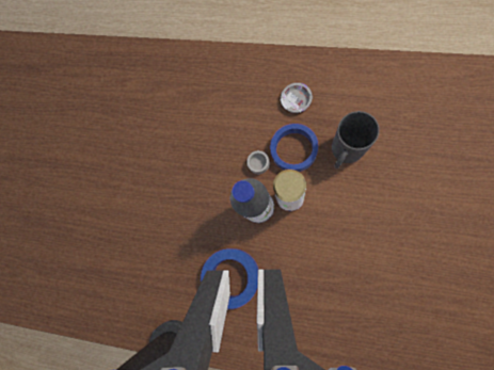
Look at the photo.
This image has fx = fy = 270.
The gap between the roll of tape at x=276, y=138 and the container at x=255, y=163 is 1 centimetre.
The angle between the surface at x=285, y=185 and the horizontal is 0°.
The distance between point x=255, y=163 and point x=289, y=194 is 17 centimetres.
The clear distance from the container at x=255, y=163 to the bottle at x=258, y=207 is 4 centimetres.
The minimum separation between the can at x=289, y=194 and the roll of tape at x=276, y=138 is 3 centimetres.
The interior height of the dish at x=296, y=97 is 1 centimetre.
